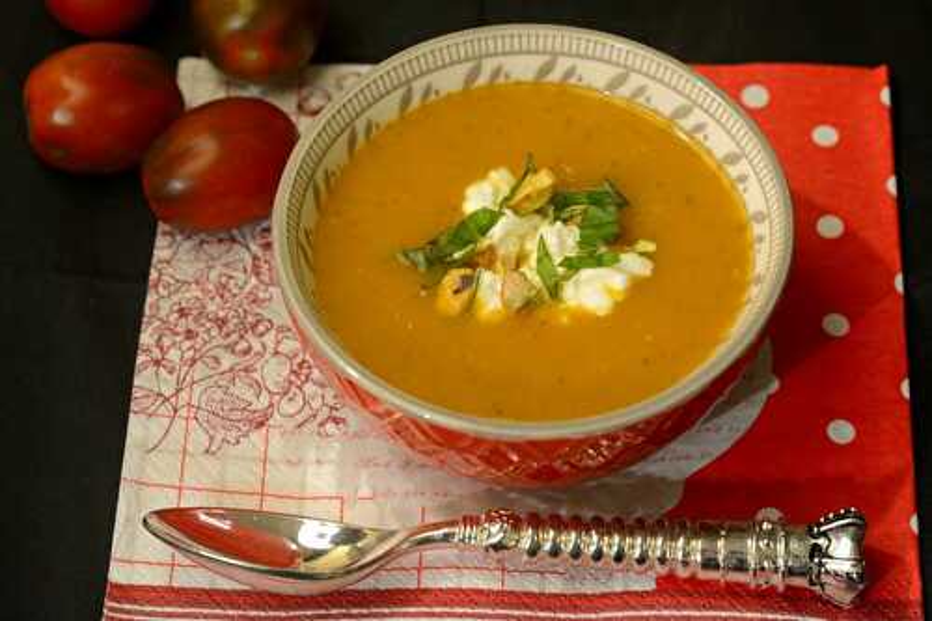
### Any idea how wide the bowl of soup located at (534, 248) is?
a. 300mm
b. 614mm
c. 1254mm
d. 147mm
d

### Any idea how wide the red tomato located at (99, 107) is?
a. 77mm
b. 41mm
b

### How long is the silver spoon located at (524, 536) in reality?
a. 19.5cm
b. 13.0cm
a

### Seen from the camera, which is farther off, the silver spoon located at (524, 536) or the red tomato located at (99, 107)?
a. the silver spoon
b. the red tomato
b

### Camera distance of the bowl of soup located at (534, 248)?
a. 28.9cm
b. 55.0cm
b

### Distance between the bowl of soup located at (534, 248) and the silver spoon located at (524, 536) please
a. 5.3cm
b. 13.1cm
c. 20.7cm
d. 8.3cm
d

